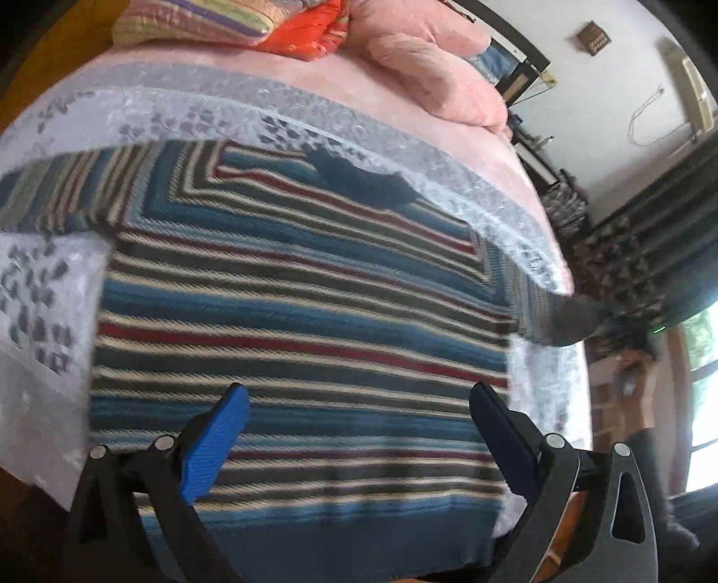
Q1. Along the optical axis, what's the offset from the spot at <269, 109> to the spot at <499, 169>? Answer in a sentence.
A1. The depth gap between the spot at <269, 109> and the farther spot at <499, 169> is 34.7cm.

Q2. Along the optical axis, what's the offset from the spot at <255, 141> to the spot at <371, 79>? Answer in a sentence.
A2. The depth gap between the spot at <255, 141> and the farther spot at <371, 79> is 27.7cm.

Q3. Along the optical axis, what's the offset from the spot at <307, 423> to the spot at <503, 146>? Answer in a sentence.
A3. The depth gap between the spot at <307, 423> and the farther spot at <503, 146> is 64.9cm.

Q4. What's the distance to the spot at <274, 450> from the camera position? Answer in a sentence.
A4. The camera depth at the spot at <274, 450> is 20.9cm.

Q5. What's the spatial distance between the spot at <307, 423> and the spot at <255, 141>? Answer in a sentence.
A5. The actual distance between the spot at <307, 423> and the spot at <255, 141> is close to 37.5cm.

